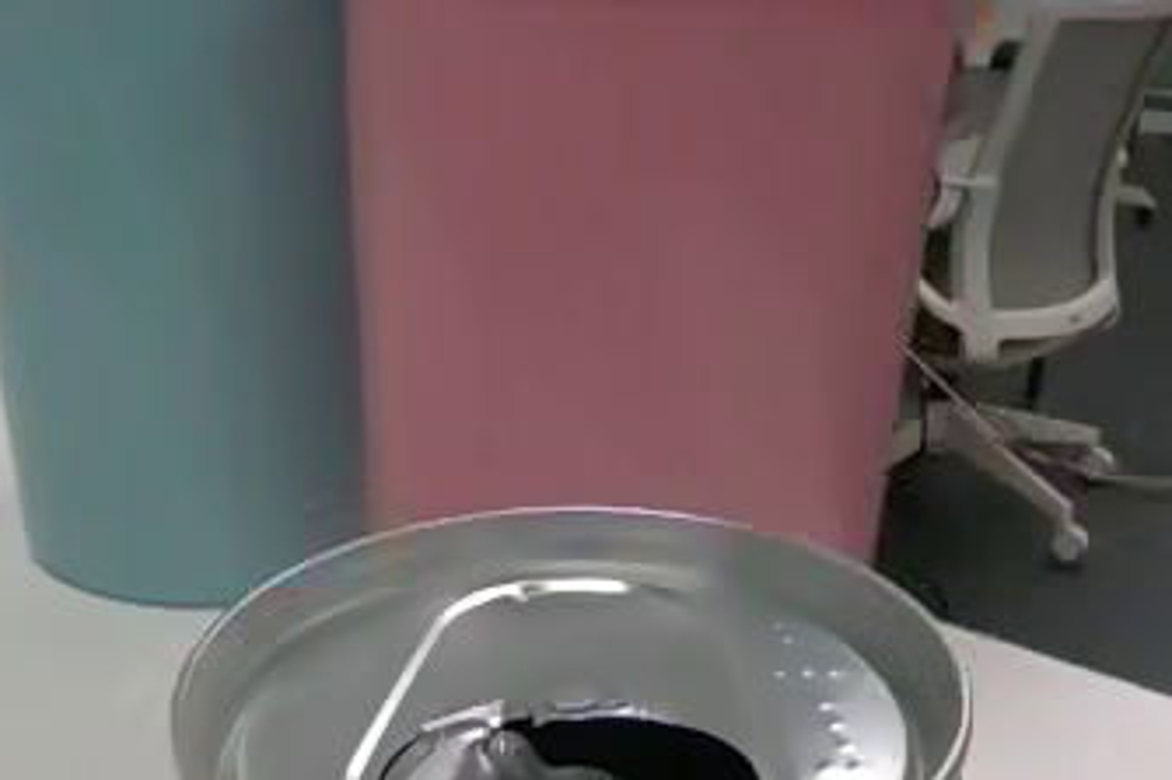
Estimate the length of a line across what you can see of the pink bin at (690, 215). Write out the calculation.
True span ~ 14.1 cm
Edge pixels: (355, 212), (918, 245)
Apparent span = sqrt((918 - 355)**2 + (245 - 212)**2) = 564 px
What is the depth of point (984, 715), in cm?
42.6
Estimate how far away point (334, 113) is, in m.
0.414
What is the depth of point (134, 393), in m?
0.438
